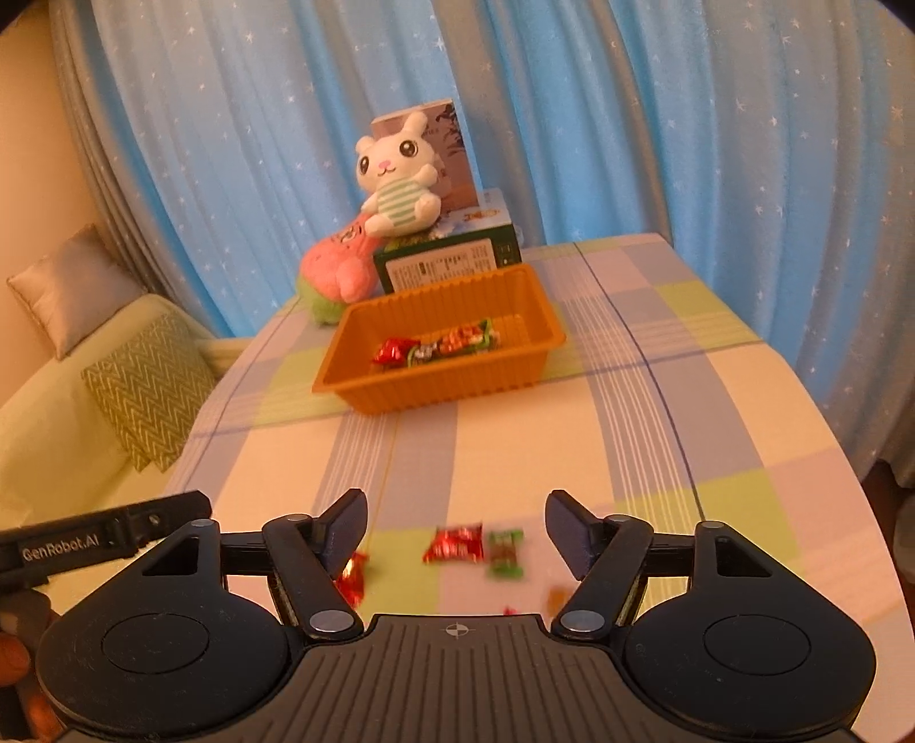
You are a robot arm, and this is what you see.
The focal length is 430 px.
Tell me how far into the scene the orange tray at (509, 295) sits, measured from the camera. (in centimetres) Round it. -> approx. 57 centimetres
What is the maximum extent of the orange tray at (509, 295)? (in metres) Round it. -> approx. 0.27 metres
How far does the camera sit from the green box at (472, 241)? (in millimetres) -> approx. 552 millimetres
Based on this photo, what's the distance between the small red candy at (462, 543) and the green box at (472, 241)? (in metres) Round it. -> approx. 0.40 metres
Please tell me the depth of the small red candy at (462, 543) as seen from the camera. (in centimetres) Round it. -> approx. 33 centimetres
